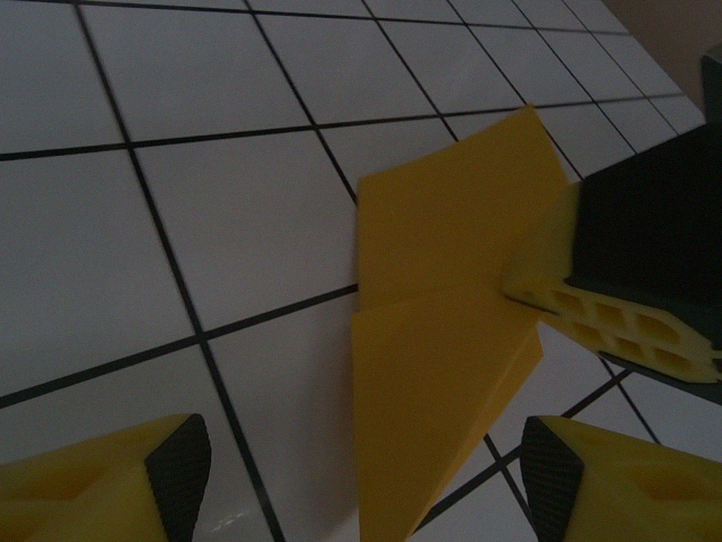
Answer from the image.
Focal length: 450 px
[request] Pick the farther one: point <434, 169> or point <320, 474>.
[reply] point <434, 169>
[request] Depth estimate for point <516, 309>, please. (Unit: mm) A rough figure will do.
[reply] 152 millimeters
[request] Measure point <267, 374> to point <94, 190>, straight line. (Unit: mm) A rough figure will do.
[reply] 108 millimeters
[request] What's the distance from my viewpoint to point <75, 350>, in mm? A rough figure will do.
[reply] 158 millimeters
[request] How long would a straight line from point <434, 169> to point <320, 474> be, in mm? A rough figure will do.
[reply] 165 millimeters
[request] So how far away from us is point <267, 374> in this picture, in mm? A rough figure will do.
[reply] 180 millimeters
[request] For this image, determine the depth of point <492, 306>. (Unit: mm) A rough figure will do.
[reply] 158 millimeters
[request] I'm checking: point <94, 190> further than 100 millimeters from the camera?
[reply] yes
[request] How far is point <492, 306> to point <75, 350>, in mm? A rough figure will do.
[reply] 149 millimeters
